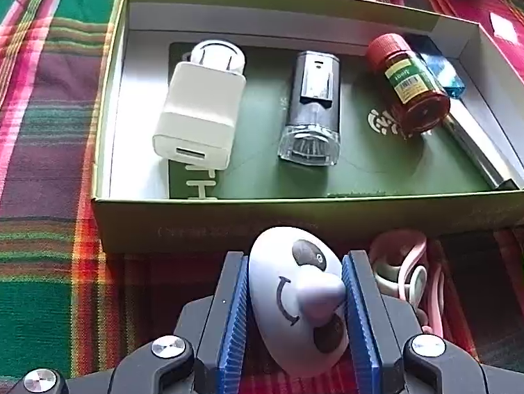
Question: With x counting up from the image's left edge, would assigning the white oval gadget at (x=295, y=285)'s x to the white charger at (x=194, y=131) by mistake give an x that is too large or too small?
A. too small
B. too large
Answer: B. too large

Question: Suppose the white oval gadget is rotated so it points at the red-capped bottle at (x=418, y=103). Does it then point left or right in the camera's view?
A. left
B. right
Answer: B. right

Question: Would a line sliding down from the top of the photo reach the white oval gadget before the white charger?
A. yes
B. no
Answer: B. no

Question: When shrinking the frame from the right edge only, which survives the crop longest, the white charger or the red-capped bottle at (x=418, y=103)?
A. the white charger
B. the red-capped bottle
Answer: A. the white charger

